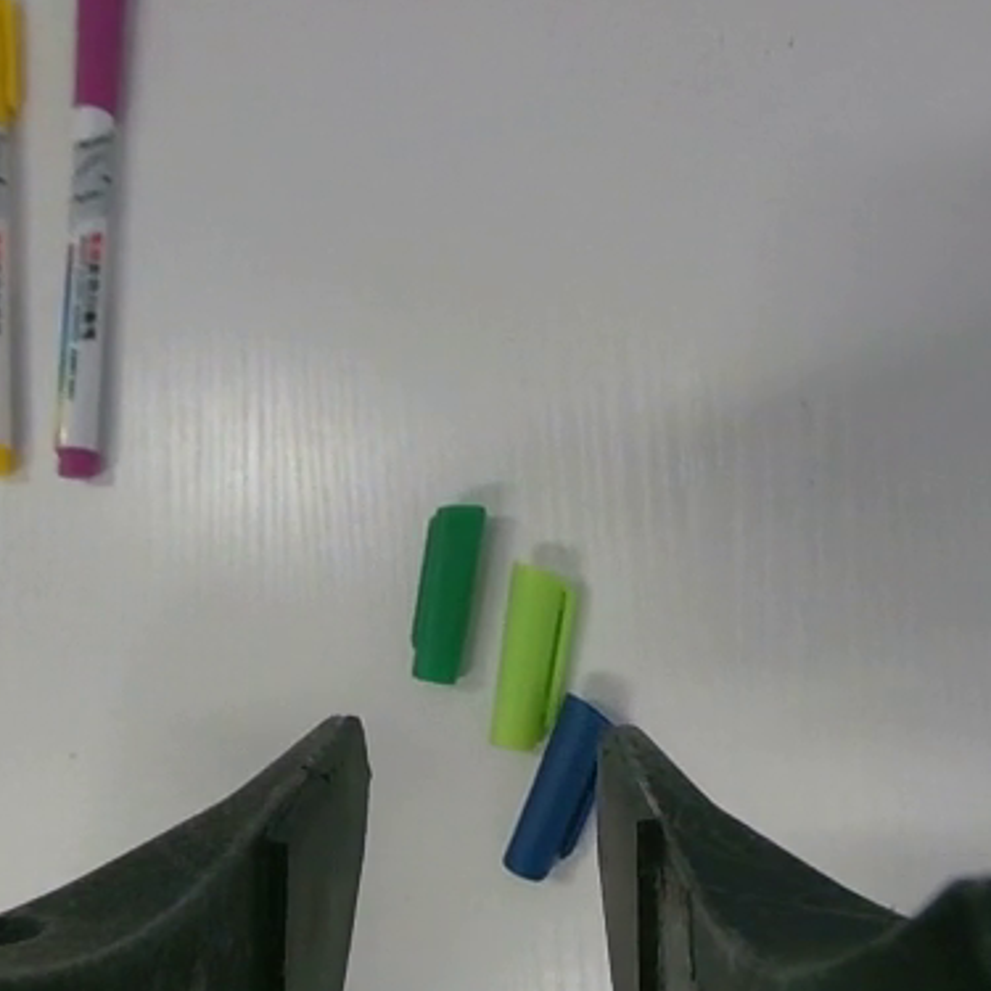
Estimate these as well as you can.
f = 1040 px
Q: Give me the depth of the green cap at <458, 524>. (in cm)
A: around 23.8 cm
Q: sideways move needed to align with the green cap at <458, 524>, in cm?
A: 1.2 cm to the left
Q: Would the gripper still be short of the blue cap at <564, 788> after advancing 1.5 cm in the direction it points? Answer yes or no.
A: yes
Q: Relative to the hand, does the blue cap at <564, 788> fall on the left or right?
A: right
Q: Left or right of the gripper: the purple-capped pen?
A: left
